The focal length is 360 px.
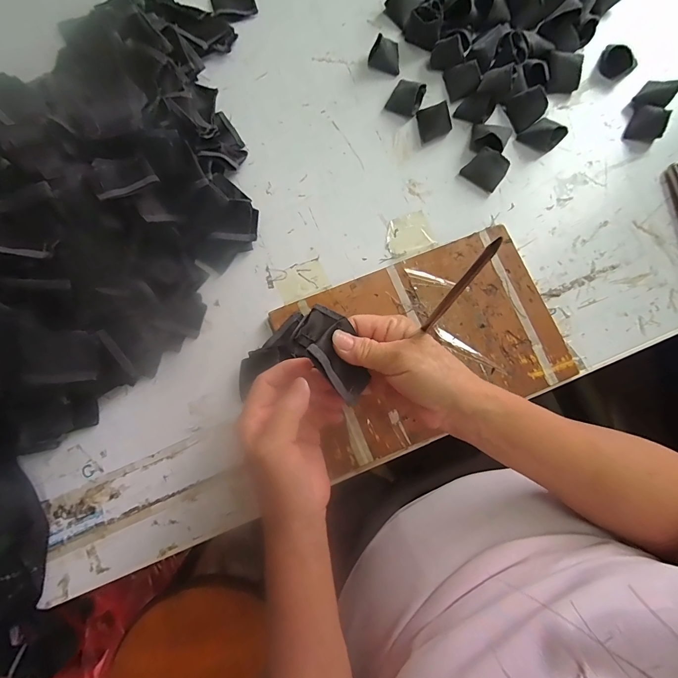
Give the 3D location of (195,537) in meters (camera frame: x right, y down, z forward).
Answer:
(-0.140, 0.194, 0.351)

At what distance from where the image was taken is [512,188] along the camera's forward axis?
16.49 inches

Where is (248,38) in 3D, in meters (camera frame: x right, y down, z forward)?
(-0.115, -0.381, 0.456)

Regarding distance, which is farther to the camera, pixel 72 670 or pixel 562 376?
pixel 72 670

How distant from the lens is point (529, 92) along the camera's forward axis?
1.364 ft

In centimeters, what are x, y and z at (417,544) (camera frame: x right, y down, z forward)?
(6.8, 17.9, 31.3)

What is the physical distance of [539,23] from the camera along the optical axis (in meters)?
0.45

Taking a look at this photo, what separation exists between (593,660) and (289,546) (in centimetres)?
17.5

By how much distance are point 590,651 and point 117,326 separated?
0.42m

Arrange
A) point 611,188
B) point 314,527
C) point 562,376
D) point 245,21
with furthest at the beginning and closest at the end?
1. point 245,21
2. point 611,188
3. point 562,376
4. point 314,527

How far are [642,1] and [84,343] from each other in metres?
0.94

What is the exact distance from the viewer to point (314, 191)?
0.41m

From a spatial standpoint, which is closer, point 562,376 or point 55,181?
point 55,181

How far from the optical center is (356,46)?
45.7 cm

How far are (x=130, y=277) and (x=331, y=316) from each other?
0.650 feet

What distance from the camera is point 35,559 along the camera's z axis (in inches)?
12.82

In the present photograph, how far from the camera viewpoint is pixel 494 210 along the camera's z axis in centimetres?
41.1

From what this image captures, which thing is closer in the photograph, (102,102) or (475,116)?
(102,102)

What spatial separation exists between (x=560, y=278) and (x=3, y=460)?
580 millimetres

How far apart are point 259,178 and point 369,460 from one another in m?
0.34

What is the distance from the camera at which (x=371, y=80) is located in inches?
17.58

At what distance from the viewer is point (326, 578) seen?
0.869 feet

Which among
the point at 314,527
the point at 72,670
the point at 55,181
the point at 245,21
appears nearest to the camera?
the point at 314,527
